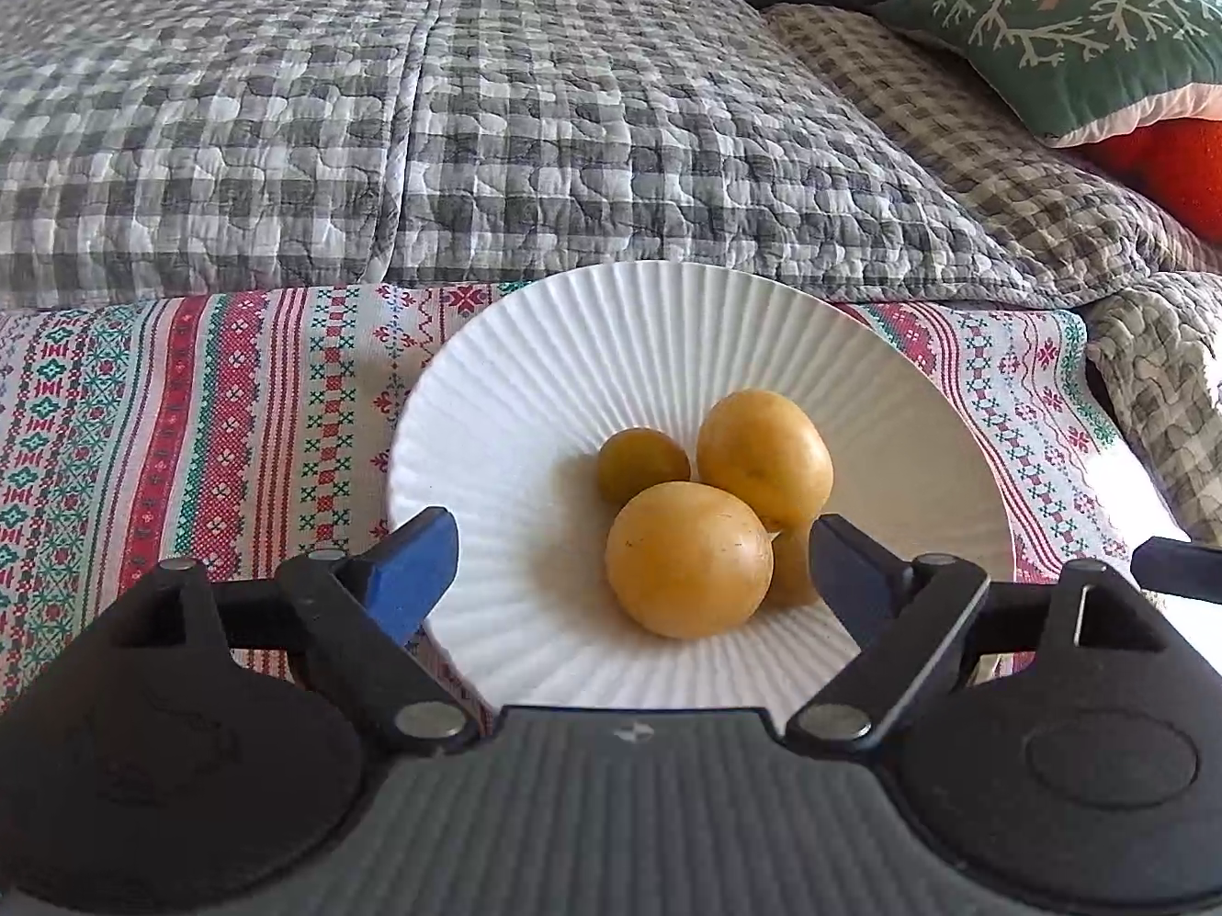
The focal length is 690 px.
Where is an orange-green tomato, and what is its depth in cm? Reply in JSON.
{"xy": [687, 554], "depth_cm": 18.7}
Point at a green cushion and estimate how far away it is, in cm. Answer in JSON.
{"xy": [1095, 48], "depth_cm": 40.0}
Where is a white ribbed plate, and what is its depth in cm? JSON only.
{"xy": [585, 355], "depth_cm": 25.5}
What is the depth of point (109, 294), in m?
0.246
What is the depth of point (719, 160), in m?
0.337
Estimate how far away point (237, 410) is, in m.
0.231
